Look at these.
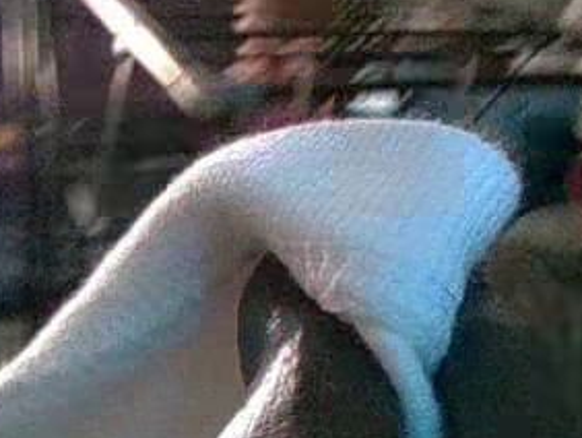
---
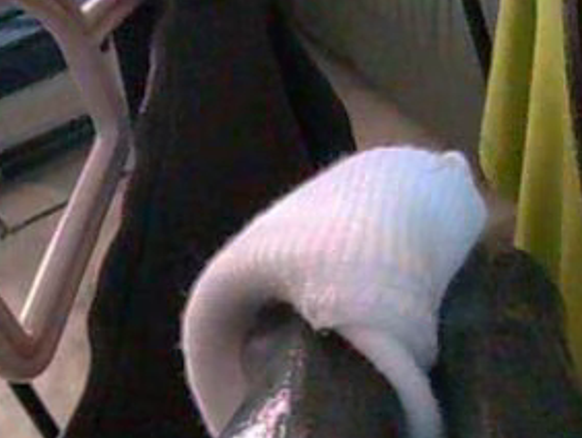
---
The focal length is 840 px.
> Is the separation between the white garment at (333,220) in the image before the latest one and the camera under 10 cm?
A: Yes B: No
A
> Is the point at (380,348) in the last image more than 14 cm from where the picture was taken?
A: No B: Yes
A
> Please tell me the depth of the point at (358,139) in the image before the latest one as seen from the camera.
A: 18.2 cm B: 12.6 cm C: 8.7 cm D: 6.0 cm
C
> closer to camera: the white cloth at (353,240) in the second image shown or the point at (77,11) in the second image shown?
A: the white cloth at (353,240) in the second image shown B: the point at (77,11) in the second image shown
A
